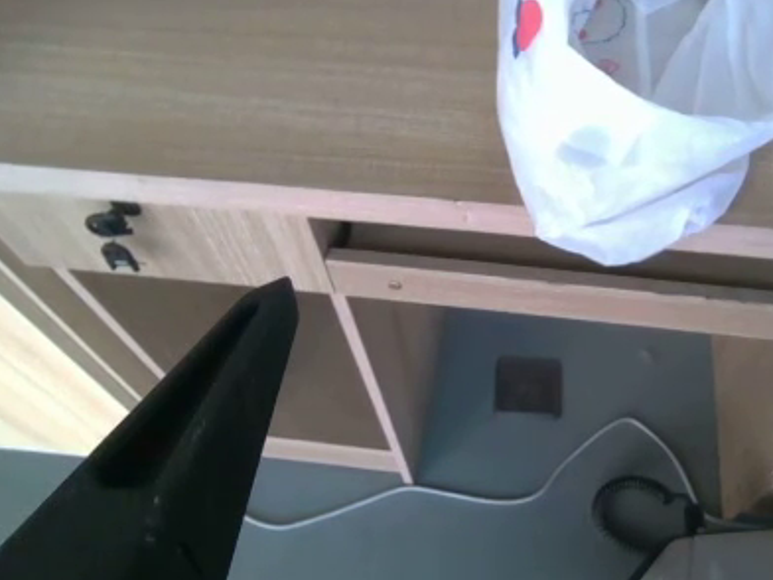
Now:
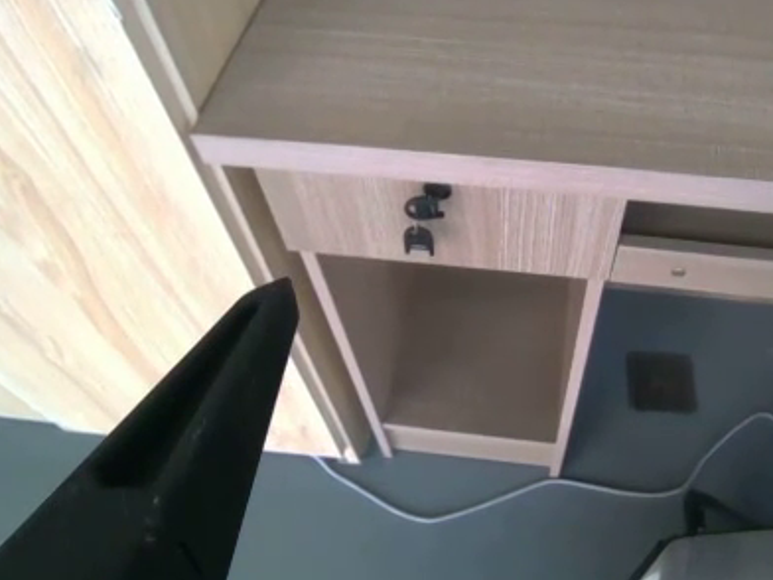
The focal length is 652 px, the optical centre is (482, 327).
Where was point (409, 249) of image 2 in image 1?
[113, 265]
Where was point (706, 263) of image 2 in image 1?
[417, 275]
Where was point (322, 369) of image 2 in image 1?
[129, 379]
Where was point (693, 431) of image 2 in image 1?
[552, 436]
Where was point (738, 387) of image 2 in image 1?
[603, 392]
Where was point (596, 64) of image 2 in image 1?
[286, 77]
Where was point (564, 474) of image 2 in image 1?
[419, 481]
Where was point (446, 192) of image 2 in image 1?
[135, 209]
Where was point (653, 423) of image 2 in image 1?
[513, 428]
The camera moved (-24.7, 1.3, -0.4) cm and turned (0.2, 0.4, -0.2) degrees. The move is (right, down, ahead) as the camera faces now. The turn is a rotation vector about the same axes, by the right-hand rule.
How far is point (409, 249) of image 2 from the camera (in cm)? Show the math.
In image 1: (113, 265)
Lens distortion: small
With the camera's turn undone = (113, 265) rotated by (-0.2, -0.4, 0.2) degrees = (107, 266)
Shift in x = 107 − 409 = -302 px
Pixels from centre = 107 − 482 = -375 px
Depth = (focal length × move right − pixels from centre × move ahead) / shift = (652 × (-24.7) − (-375) × (-0.4)) / (-302) = (-16104.4 − 150) / (-302) = -16254.4 / (-302) = 53.8 cm
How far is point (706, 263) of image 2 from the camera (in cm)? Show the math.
In image 1: (417, 275)
Lens distortion: small
With the camera's turn undone = (417, 275) rotated by (-0.2, -0.4, 0.2) degrees = (413, 277)
Shift in x = 413 − 706 = -293 px
Pixels from centre = 413 − 482 = -69 px
Depth = (focal length × move right − pixels from centre × move ahead) / shift = (652 × (-24.7) − (-69) × (-0.4)) / (-293) = (-16104.4 − 27.6) / (-293) = -16132 / (-293) = 55.1 cm
